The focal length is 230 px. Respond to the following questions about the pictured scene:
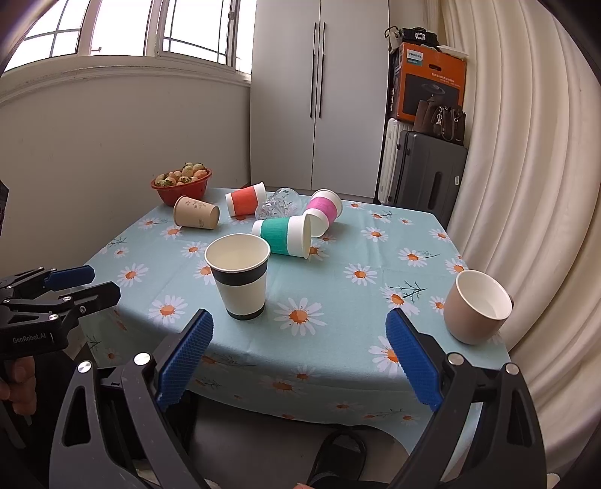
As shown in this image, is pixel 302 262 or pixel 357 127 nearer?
pixel 302 262

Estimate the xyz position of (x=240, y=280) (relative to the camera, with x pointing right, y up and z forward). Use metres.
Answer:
(-0.060, -0.032, 0.237)

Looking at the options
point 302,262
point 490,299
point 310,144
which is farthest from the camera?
point 310,144

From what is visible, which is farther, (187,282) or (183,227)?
(183,227)

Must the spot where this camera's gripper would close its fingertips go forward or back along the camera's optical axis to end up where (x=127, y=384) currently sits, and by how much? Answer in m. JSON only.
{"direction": "back", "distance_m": 0.078}

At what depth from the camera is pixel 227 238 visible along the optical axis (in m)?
0.278

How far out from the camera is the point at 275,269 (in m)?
0.374

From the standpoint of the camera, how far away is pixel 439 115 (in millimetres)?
905

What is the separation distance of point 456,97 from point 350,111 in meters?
0.764

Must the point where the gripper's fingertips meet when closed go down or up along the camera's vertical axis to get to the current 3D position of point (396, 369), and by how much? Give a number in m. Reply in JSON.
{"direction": "down", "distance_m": 0.101}

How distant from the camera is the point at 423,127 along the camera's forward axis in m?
1.002

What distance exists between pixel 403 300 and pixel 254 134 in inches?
66.62

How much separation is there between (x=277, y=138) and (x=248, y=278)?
1.624 metres

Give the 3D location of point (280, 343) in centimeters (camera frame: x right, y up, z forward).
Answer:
(-2.0, -11.0, 25.7)

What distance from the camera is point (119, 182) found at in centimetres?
64.1

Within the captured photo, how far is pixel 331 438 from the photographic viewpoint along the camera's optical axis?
429 mm

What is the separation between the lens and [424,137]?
958 mm

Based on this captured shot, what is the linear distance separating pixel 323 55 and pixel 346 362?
1.773m

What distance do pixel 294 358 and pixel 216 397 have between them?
9.78 inches

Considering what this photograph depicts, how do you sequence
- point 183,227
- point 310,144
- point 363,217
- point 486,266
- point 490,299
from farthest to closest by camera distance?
point 310,144 → point 486,266 → point 363,217 → point 183,227 → point 490,299

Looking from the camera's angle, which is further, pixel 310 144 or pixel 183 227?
pixel 310 144

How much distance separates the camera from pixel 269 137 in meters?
1.608

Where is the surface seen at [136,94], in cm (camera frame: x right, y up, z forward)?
(-61.6, 59.5, 56.4)

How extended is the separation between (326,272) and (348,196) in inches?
59.00

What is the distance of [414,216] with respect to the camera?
57.9 centimetres

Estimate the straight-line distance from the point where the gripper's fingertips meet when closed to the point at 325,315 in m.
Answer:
0.178

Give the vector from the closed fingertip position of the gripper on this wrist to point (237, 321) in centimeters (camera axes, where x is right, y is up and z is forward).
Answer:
(-7.8, -5.5, 15.2)
